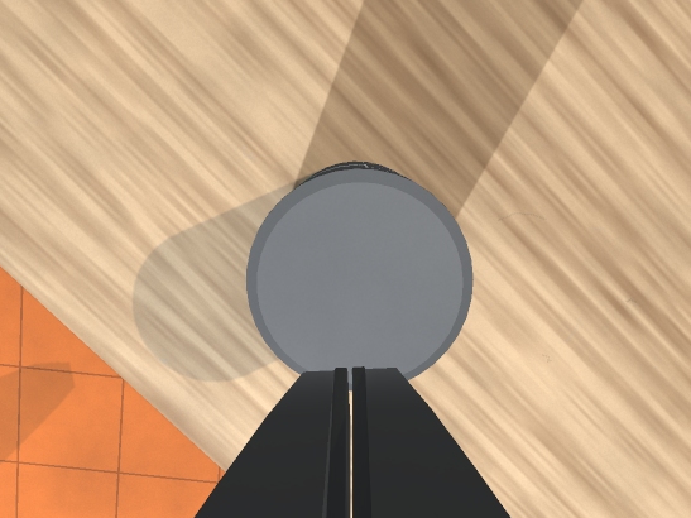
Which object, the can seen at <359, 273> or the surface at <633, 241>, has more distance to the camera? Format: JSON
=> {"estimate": "surface at <633, 241>"}
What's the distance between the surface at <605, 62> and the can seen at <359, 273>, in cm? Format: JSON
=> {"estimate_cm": 17.7}
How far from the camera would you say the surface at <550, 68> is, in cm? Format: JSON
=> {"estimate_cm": 30.6}
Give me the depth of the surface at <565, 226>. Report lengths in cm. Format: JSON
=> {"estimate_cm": 31.8}
